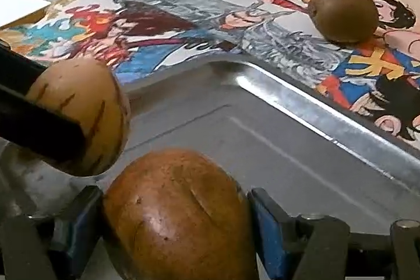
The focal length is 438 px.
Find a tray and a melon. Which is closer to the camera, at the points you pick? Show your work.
Tray: at (374, 156), depth ≈ 23.9 cm
Melon: at (86, 123), depth ≈ 17.9 cm
Comparison: 17.9 < 23.9
Closer to the camera: melon
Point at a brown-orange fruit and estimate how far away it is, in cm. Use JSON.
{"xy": [182, 229], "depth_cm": 11.3}
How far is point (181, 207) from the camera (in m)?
0.116
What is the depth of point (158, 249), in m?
0.111
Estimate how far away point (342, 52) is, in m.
0.359
